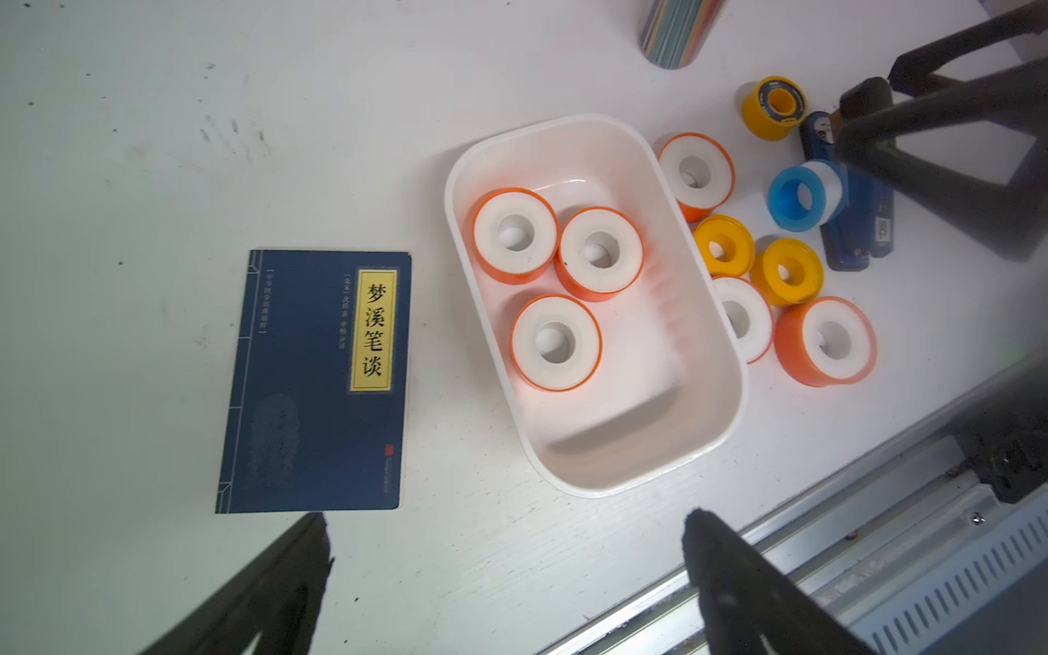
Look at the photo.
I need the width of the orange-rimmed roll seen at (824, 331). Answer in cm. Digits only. 8.0
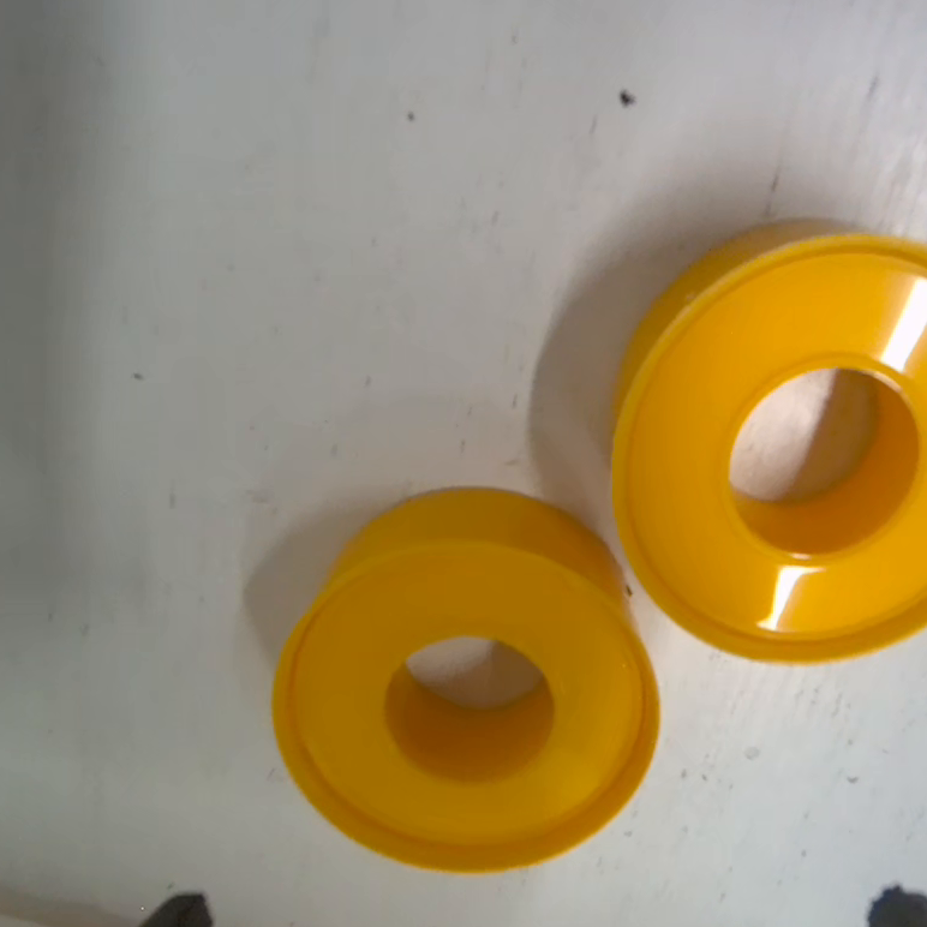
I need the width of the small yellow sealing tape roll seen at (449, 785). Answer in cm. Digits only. 5.5
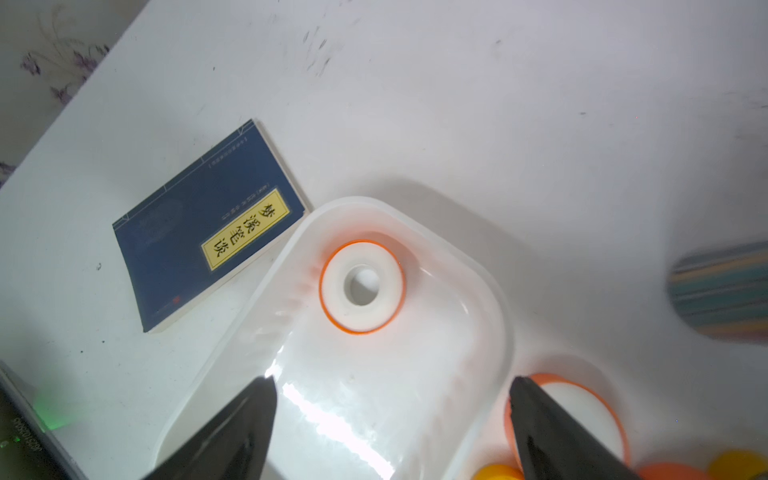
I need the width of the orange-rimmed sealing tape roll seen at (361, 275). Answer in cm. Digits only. 7.1
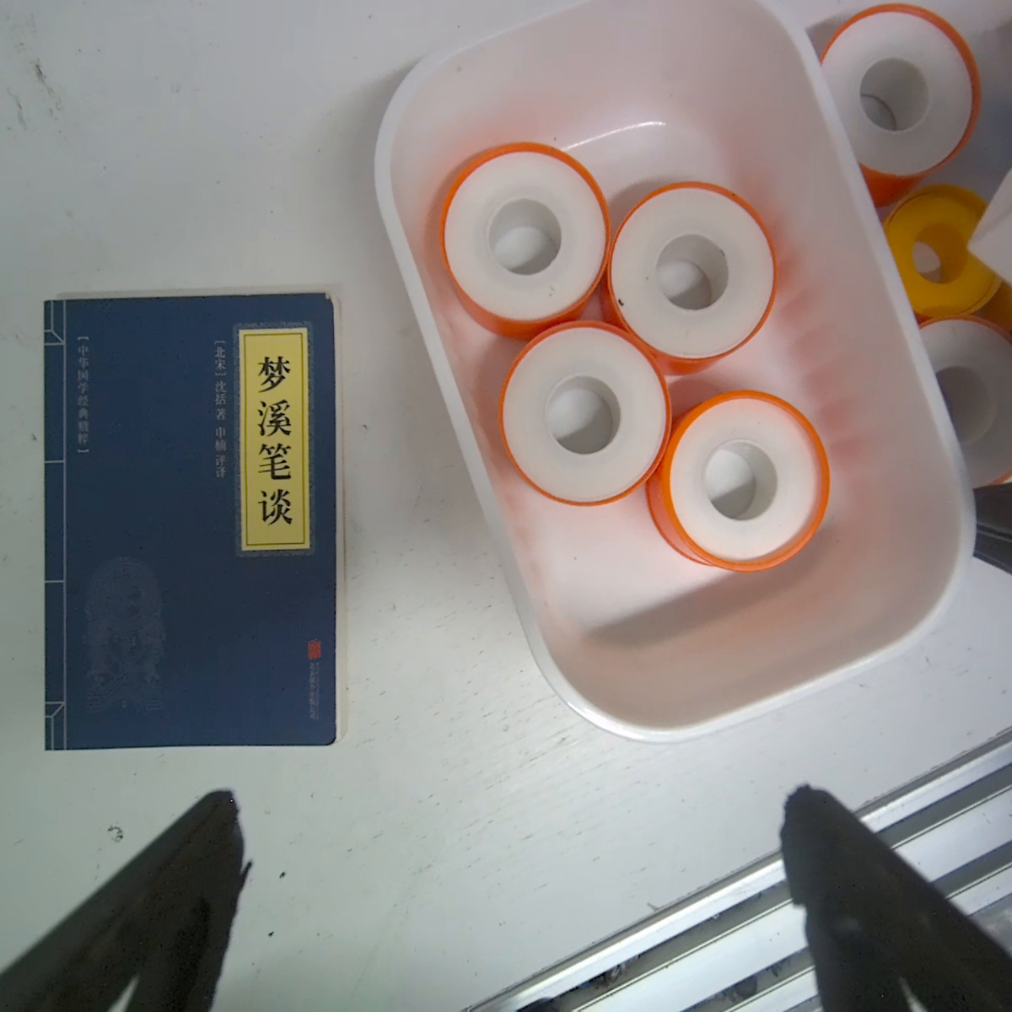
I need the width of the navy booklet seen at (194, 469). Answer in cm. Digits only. 12.9
